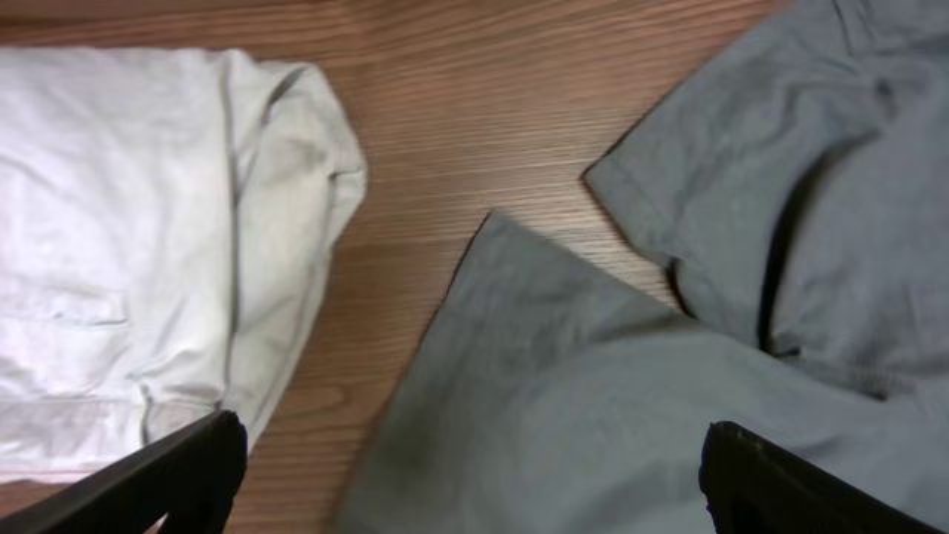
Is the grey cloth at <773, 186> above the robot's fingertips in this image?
yes
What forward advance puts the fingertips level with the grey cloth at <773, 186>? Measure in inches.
9.2
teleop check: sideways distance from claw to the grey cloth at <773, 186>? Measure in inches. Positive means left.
-7.6
